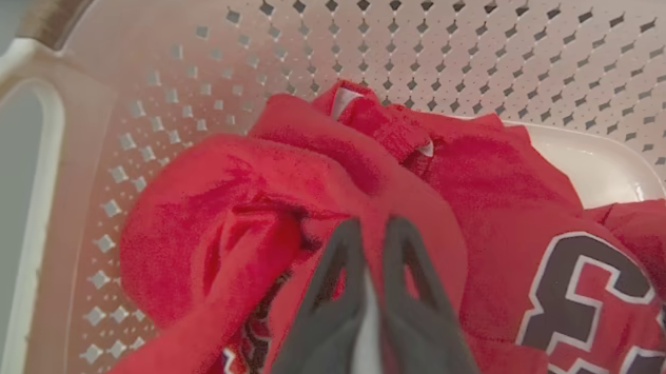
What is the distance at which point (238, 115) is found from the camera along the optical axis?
0.846ft

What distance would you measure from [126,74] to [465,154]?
0.154 meters

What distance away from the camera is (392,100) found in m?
0.273

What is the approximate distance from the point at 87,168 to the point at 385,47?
5.14 inches

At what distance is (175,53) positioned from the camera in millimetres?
210

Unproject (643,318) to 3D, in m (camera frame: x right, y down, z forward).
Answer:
(0.111, 0.048, 0.174)

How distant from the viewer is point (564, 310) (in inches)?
7.56

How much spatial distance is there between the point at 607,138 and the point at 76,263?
9.89 inches

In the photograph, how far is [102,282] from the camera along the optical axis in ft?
0.657

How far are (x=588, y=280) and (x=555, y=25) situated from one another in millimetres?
103

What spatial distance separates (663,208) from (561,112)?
75 mm

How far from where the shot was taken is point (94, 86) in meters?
0.185

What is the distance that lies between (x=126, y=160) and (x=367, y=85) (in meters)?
0.118

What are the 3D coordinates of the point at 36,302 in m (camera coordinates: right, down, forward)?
(-0.093, 0.037, 0.170)

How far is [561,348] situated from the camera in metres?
0.186

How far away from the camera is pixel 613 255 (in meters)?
0.196

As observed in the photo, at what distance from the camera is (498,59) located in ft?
0.756

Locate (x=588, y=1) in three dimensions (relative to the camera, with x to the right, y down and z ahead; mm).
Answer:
(96, -70, 187)
